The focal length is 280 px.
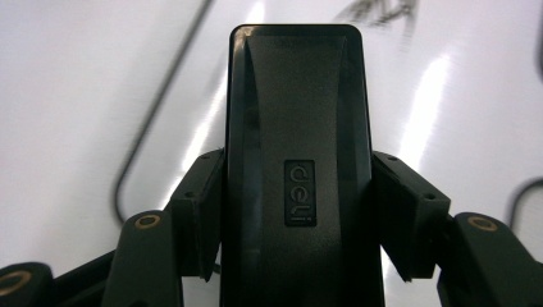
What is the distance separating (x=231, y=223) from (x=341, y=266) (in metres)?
0.032

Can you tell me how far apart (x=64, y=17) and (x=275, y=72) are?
0.134 m

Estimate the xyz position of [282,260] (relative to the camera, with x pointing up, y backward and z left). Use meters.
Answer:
(-0.029, -0.075, -0.003)

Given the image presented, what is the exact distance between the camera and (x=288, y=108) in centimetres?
8.7

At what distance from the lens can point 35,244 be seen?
12.3 cm

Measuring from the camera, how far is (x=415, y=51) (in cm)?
13.3

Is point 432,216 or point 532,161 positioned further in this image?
point 532,161

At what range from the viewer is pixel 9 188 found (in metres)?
0.128

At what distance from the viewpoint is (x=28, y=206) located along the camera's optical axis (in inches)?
4.98

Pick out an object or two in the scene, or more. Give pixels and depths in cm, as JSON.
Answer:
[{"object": "black eraser block", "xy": [297, 128], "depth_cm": 8.6}]

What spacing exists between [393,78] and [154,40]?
12.1 centimetres

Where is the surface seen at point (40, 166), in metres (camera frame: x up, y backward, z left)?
(-0.006, -0.130, 0.109)

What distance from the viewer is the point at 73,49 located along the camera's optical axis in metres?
0.143

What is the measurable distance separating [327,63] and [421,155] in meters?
0.066

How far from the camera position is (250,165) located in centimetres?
8.3

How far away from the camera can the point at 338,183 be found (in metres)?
0.082

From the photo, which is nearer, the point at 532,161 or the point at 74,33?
the point at 532,161

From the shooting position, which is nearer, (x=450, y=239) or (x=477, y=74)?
(x=450, y=239)
